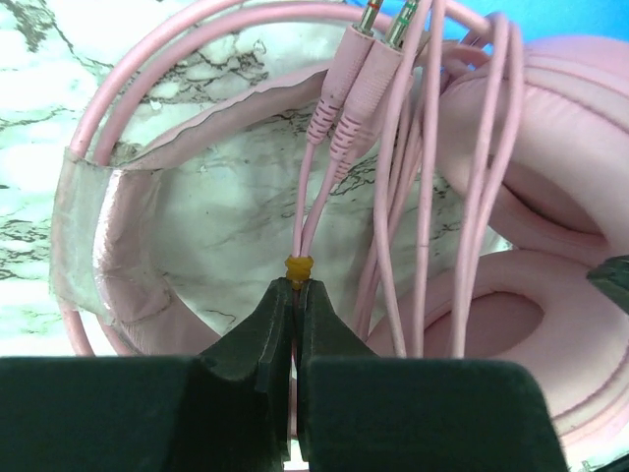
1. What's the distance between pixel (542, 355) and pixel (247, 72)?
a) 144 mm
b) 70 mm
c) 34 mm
a
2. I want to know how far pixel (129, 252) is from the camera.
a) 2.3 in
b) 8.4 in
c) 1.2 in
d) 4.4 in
d
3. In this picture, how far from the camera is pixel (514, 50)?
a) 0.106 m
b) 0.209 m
a
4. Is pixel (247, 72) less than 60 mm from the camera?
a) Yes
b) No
b
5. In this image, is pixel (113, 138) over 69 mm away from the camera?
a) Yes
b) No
a
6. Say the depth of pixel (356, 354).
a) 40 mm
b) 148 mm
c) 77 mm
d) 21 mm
c
